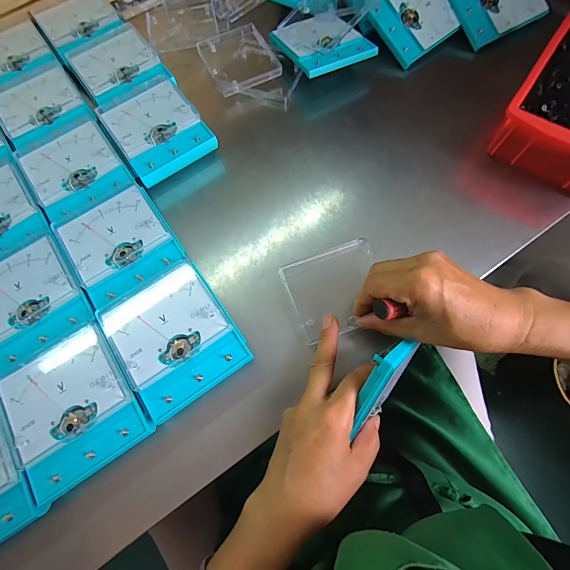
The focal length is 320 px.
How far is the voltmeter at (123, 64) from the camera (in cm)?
43.0
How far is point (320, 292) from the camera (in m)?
0.324
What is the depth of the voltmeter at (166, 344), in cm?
30.9
